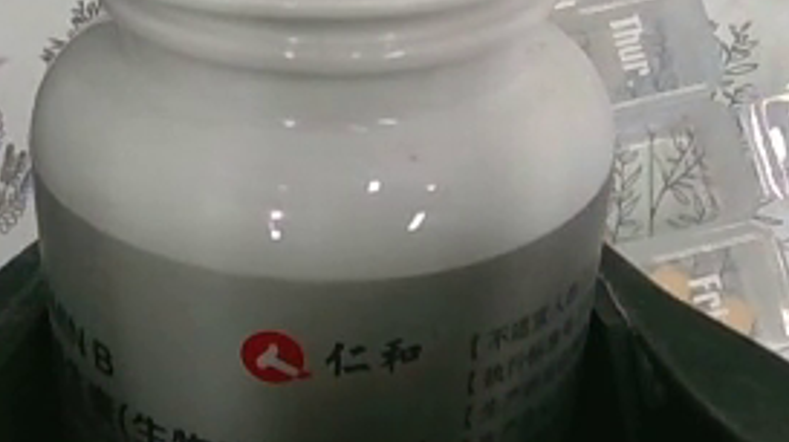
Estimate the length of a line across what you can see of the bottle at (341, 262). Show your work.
Real size ~ 4.5 cm
Opposite edges: (44, 262), (596, 262)
Size in the image = 596 - 44 = 552 px
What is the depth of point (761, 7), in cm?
28.1
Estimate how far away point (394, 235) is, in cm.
7.9
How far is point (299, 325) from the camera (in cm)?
8.0
